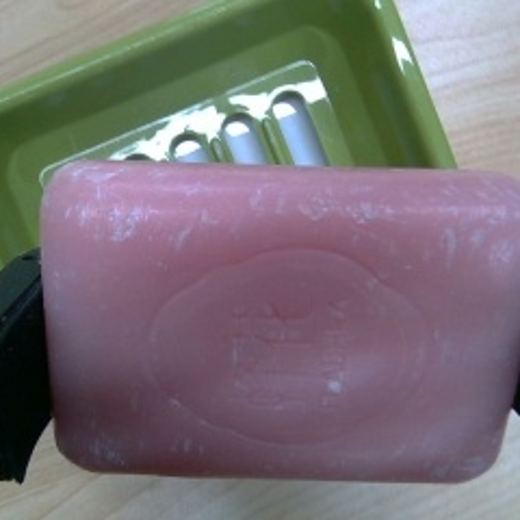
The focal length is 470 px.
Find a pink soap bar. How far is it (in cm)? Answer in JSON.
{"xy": [289, 306], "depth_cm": 7.1}
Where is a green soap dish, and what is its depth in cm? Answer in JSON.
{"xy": [278, 81], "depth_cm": 14.8}
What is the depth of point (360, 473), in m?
0.08
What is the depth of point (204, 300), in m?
0.07
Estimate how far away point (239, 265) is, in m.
0.07
